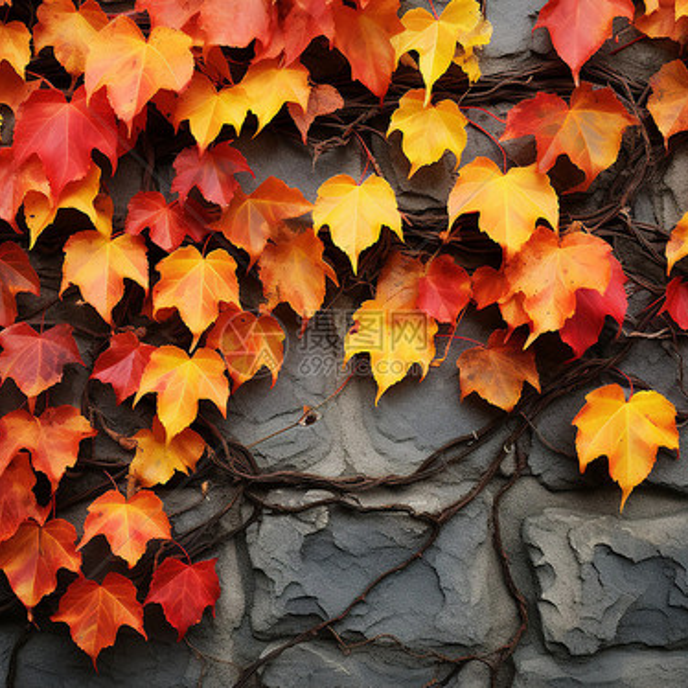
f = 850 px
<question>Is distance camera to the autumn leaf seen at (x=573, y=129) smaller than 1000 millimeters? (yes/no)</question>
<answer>yes</answer>
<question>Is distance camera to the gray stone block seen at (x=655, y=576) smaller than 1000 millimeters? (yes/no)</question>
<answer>yes</answer>
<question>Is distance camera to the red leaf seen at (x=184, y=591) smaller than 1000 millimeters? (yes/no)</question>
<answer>yes</answer>
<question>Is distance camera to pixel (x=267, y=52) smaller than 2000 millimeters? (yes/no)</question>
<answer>yes</answer>
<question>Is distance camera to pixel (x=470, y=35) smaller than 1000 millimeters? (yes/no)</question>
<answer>yes</answer>
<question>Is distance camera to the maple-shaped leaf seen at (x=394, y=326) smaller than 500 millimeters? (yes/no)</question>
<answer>no</answer>
